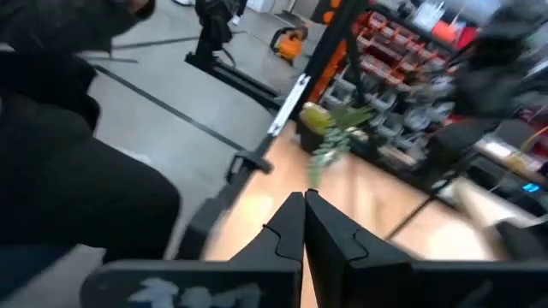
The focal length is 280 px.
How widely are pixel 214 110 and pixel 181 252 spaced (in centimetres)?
196.2

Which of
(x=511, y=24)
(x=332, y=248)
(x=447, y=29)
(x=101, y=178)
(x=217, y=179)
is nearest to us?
(x=332, y=248)

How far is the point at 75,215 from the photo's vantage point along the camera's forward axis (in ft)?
1.617

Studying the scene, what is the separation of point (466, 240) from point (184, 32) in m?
3.406

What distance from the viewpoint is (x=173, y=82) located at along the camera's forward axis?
2.190 m

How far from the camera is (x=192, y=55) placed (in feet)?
2.019

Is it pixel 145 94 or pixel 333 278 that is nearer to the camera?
pixel 333 278

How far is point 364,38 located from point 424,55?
41.7 centimetres

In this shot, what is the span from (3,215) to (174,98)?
1.686 meters

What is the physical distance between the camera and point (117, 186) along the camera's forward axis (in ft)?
1.746

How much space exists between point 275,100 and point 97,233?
440 millimetres

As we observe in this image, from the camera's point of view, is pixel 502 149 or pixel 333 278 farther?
pixel 502 149

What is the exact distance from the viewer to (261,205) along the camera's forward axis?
14.34 inches

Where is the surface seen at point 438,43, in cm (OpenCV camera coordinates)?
(106.7, -73.0, 179.0)

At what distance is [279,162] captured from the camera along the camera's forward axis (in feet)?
1.526

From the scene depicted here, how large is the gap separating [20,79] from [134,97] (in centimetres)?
129.6

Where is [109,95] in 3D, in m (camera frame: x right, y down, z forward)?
(-1.031, -0.370, 1.704)

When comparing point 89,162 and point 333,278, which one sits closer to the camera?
point 333,278

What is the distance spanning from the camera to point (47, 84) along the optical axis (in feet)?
2.007

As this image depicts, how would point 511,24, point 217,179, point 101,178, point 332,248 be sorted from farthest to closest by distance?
point 217,179 → point 101,178 → point 511,24 → point 332,248

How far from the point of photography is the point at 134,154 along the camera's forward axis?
142.1 centimetres

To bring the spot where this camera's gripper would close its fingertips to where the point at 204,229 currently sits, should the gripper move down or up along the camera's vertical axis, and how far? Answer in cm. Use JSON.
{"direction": "down", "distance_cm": 4.5}

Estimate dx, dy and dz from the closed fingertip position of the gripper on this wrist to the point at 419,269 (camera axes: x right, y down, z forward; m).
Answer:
(0.007, -0.004, -0.075)

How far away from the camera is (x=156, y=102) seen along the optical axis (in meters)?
1.872

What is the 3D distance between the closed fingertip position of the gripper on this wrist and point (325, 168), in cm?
41.8

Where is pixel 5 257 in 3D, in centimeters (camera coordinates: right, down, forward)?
(-45.3, 17.3, 46.2)

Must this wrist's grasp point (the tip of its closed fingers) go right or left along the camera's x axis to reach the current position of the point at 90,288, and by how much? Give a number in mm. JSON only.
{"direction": "left", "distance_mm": 34}
